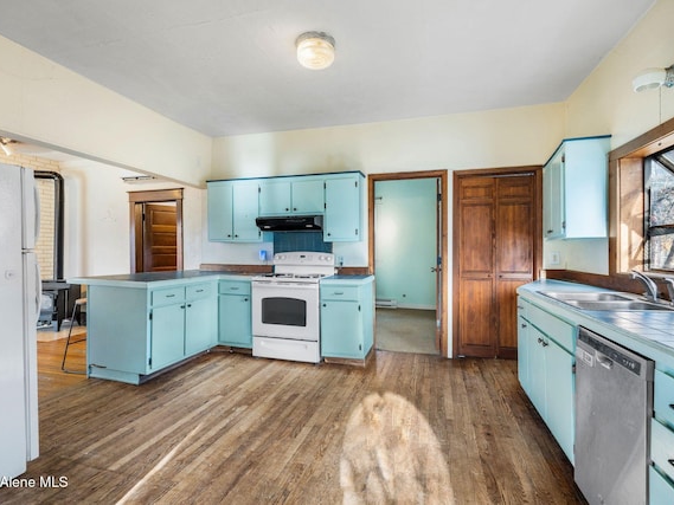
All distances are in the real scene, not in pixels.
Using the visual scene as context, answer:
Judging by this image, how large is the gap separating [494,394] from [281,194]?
292 cm

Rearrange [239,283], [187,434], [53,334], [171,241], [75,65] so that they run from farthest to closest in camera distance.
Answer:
[171,241]
[53,334]
[239,283]
[75,65]
[187,434]

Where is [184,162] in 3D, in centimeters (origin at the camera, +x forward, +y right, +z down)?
(412, -189, -111)

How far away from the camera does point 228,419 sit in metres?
2.39

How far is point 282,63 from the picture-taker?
8.84 ft

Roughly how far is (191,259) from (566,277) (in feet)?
14.5

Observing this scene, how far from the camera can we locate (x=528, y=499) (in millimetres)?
1658

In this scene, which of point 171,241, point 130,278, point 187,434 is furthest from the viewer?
point 171,241

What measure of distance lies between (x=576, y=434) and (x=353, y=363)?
6.94 feet

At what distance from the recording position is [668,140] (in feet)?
6.85

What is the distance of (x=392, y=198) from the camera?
661 cm

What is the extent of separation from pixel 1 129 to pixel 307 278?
2646 millimetres

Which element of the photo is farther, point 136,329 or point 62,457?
point 136,329

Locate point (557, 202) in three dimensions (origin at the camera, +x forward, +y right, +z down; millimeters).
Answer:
(2860, 1804, -408)

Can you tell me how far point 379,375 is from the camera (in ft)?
10.7

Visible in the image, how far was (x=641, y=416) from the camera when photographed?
4.05 ft

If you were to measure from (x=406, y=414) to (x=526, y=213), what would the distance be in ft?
8.13

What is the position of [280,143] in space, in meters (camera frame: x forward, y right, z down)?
(4.32, -0.74, -1.40)

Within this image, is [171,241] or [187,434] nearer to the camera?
[187,434]

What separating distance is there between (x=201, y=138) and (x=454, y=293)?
371 cm

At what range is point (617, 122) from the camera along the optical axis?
2539 millimetres

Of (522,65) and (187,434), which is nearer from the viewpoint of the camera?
(187,434)

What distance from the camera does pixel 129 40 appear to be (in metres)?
2.35
